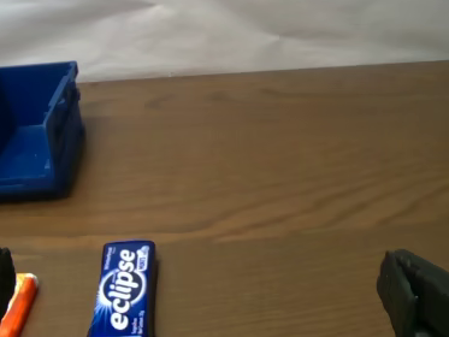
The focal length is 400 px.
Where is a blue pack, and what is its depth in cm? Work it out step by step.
Location: (123, 319)
Edges: (97, 289), (154, 291)
Size in the image = sqrt((154 - 97)**2 + (291 - 289)**2) = 57 px
Physical size ~ 3.8 cm
Depth = focal length * physical size / size in the image = 400 * 3.8 / 57 = 26.7 cm
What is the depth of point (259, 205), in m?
0.363
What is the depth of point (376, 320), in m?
0.261
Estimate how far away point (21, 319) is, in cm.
26.3
